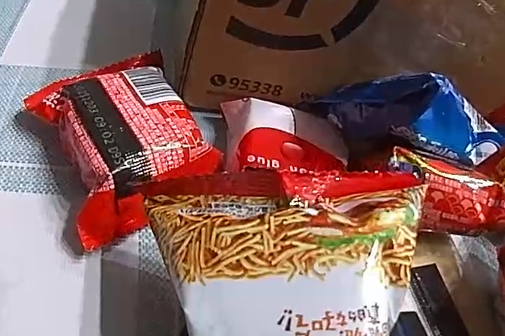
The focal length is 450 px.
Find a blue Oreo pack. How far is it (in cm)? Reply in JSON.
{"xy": [419, 109], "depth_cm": 19.5}
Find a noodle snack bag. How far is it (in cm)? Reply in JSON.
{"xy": [287, 269], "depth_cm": 9.7}
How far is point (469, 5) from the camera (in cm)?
20.0
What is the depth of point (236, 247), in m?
0.10
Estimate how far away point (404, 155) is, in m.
0.20
